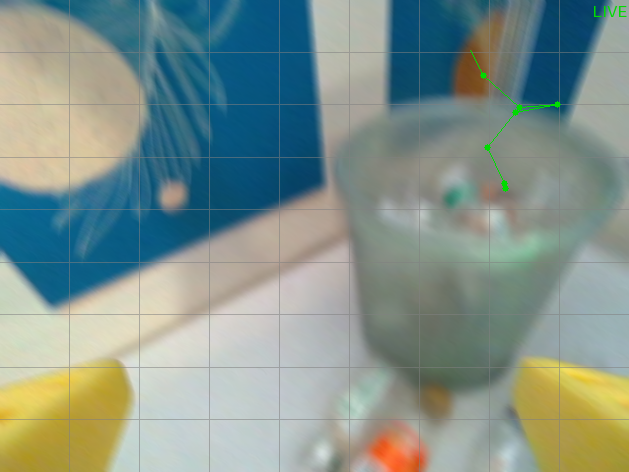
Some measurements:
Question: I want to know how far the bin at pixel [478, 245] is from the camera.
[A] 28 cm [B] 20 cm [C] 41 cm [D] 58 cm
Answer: A

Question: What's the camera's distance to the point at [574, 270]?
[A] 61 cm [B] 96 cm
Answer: A

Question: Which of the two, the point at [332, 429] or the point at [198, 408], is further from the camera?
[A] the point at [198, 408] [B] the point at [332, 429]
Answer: A

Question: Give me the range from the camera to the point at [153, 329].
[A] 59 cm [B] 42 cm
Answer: A

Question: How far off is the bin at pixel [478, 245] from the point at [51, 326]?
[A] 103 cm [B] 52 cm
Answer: B

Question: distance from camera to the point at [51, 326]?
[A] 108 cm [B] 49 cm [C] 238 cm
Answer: B

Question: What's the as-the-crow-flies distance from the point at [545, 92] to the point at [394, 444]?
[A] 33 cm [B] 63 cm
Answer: B

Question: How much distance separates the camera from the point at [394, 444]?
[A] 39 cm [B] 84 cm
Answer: A

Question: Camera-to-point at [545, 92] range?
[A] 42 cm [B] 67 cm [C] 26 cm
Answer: B

